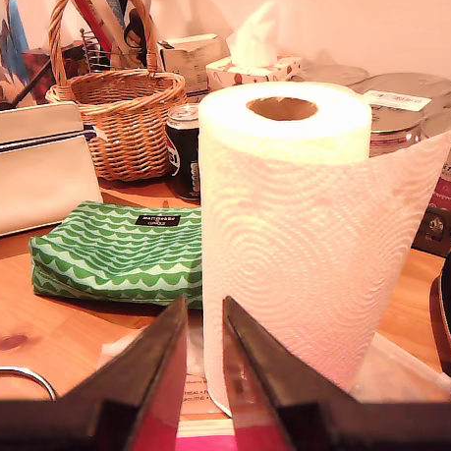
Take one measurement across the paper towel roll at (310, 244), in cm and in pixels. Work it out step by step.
True size: about 11.3 cm
Edges: (202, 247), (410, 242)
Size in pixels = sqrt((410 - 202)^2 + (247 - 242)^2) = 208 px
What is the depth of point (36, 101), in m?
0.856
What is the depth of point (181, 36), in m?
0.754
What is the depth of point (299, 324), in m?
0.243
